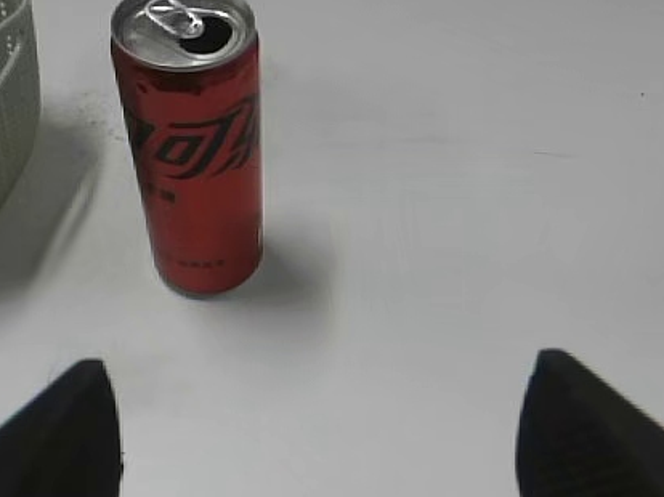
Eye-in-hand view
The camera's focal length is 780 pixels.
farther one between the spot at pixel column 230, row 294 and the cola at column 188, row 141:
spot at pixel column 230, row 294
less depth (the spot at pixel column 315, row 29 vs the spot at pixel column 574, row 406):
spot at pixel column 574, row 406
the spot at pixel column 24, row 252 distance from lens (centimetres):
38.7
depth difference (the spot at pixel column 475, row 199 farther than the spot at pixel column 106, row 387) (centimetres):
31.0
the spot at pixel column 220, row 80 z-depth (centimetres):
28.0
